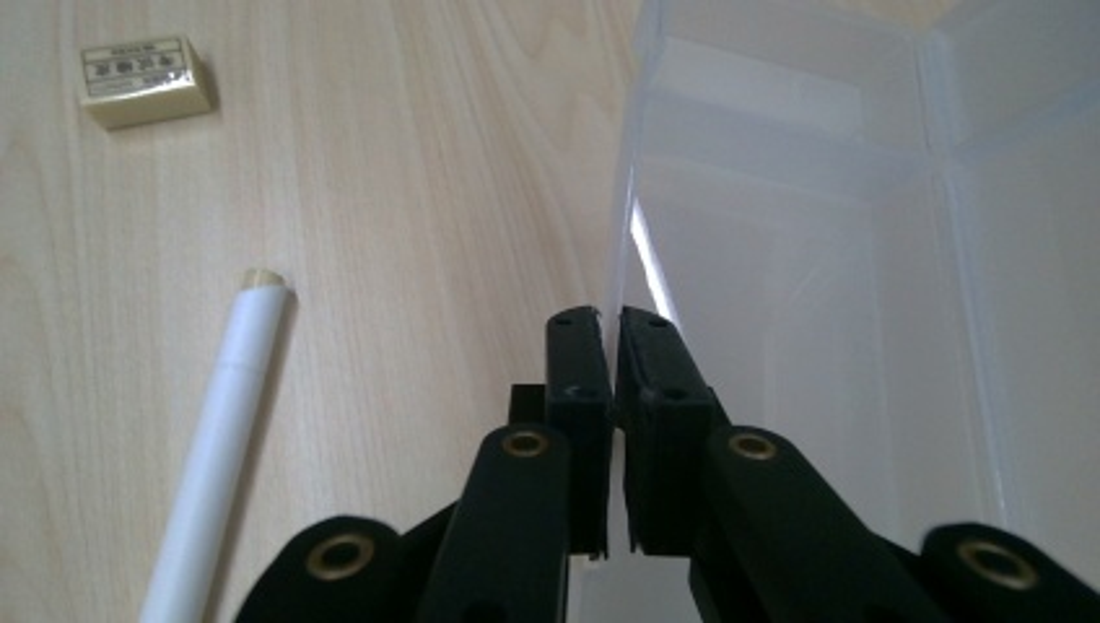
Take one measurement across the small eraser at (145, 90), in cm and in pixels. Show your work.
True size ≈ 2.3 cm
Edge pixels: (138, 43), (150, 120)
Size in pixels = √((150 - 138)² + (120 - 43)²) = 78 px
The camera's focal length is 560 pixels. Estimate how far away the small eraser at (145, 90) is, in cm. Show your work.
Depth = focal length × true size / size in pixels = 560 × 2.3 / 78 = 16.5 cm
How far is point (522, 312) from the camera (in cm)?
17.6
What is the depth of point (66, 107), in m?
0.18
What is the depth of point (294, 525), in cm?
14.7
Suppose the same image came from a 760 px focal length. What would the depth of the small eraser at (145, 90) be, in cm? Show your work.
Depth = focal length × true size / size in pixels = 760 × 2.3 / 78 = 22.4 cm
